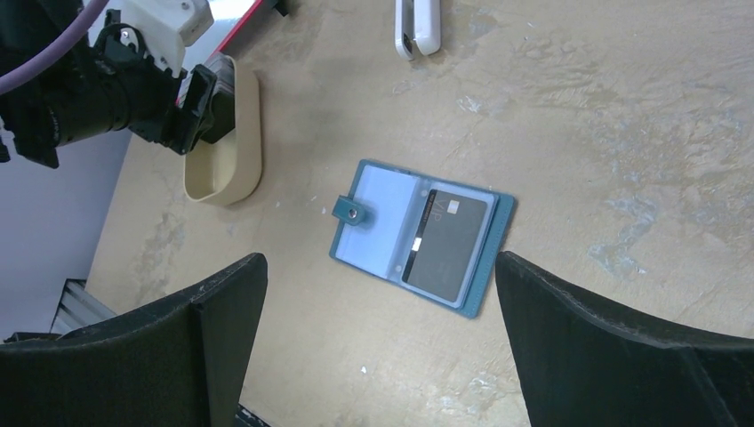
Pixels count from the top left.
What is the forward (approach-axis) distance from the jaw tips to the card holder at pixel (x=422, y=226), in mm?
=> About 125 millimetres.
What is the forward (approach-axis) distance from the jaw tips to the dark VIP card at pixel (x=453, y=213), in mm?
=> About 125 millimetres.
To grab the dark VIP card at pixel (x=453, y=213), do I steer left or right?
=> The answer is right.
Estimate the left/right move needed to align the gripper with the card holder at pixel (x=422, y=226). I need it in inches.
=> I'd say 1.4 inches right.
